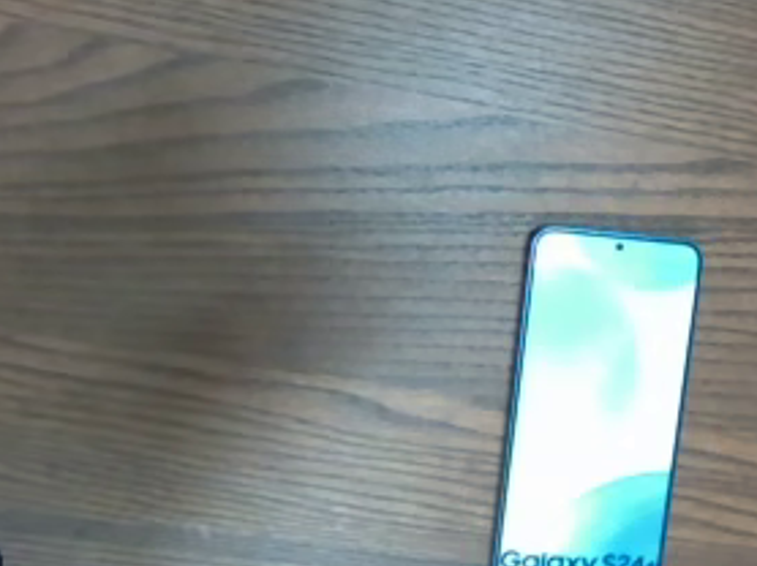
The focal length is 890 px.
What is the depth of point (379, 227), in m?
0.366
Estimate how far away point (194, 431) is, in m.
0.364
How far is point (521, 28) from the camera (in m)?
0.366
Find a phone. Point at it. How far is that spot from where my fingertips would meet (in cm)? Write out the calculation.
Where the fingertips would meet: pixel (409, 562), depth ≈ 9.5 cm
Phone: pixel (614, 284), depth ≈ 37.4 cm
Forward = object depth - fingertip depth = 37.4 - 9.5 = 27.9 cm
Right of the fingertips ≈ 8.3 cm
Down from the fingertips ≈ -1.9 cm
Total distance = sqrt(forward^2 + right^2 + down^2) = sqrt(27.9^2 + 8.3^2 + (-1.9)^2) = 29.2 cm
